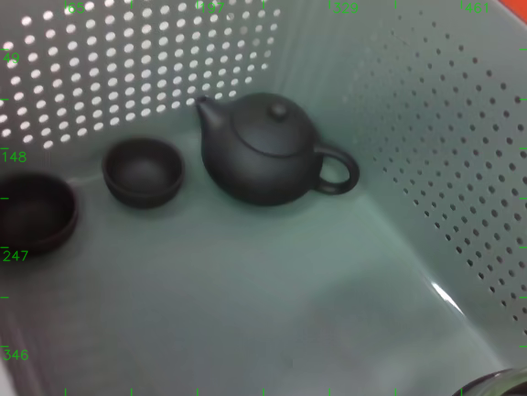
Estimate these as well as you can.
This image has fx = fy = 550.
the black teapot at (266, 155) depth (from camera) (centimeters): 32.5
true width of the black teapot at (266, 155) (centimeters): 8.2
